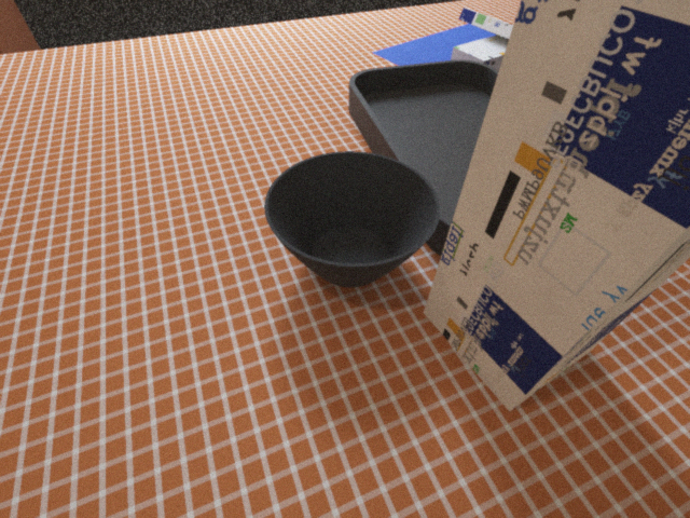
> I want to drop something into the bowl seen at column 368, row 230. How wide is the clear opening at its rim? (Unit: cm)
11
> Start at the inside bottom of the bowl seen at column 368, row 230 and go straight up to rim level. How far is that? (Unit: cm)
5
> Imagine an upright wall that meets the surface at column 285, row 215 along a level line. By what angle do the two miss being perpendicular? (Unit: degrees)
64
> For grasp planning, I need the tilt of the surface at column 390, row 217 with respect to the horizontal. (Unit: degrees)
62
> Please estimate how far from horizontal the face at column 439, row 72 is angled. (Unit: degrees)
90
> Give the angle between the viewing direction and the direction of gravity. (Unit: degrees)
41
